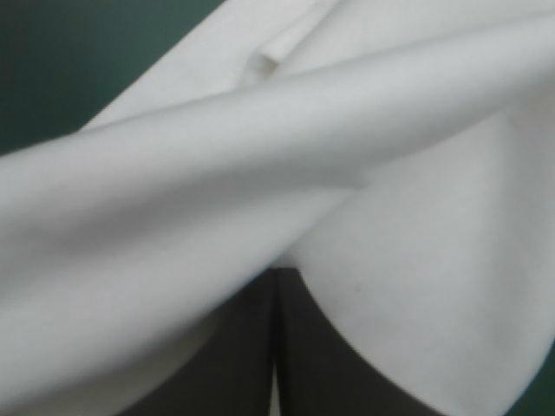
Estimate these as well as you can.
**Question:** How far is the T-shirt at (261, 147) from where the picture was taken? Measure in inches.
**Answer:** 3.8 inches

**Question:** camera to pixel (353, 175) distance pls
Measure in inches.
**Answer:** 4.4 inches

**Question:** Depth of pixel (475, 142) from the viewer? Measure in inches.
**Answer:** 5.0 inches

**Question:** From the T-shirt at (261, 147), how far is pixel (506, 333)? Measure in inches.
**Answer:** 3.7 inches

**Question:** Can you tell how far pixel (41, 105) is from the camera? Measure in inches.
**Answer:** 4.4 inches

**Question:** Estimate how far from the lens pixel (506, 333) is. Measure in inches.
**Answer:** 5.1 inches

**Question:** Report the point-to-point distance between pixel (353, 175) and pixel (35, 115). Measure in inches.
**Answer:** 3.3 inches

**Question:** Estimate how far from the lens pixel (35, 115) is. Measure in inches.
**Answer:** 4.4 inches

